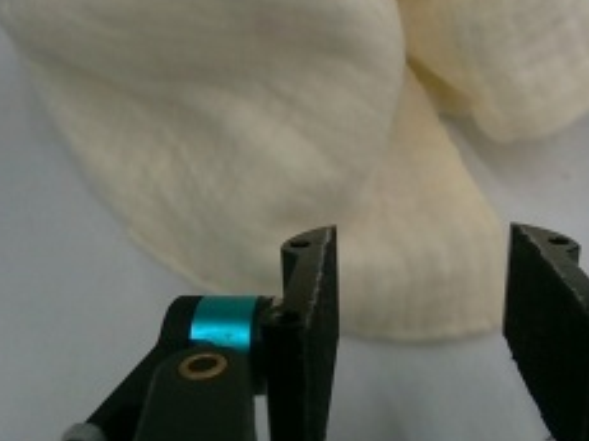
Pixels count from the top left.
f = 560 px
Looking at this photo, what's the depth of the spot at (29, 95)?
[A] 44.2 cm
[B] 95.1 cm
[C] 20.6 cm
Answer:
[C] 20.6 cm
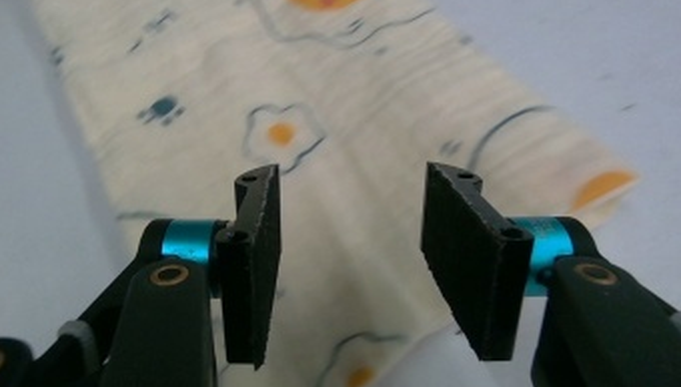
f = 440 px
Looking at this photo, what's the depth of the spot at (667, 283)?
[A] 4.6 cm
[B] 6.5 cm
[C] 9.1 cm
[D] 12.9 cm
Answer:
[D] 12.9 cm
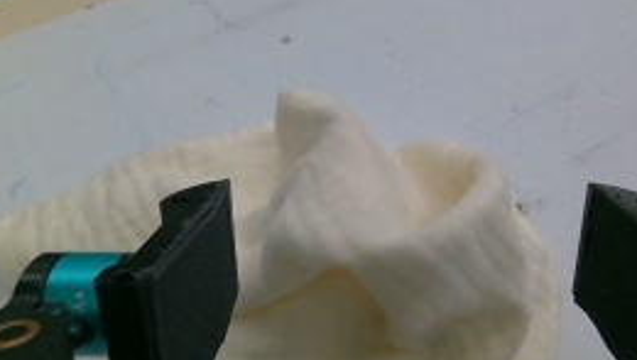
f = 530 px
Looking at this photo, what's the depth of the spot at (165, 64)?
[A] 14.6 cm
[B] 29.1 cm
[C] 3.7 cm
[D] 7.4 cm
Answer:
[B] 29.1 cm
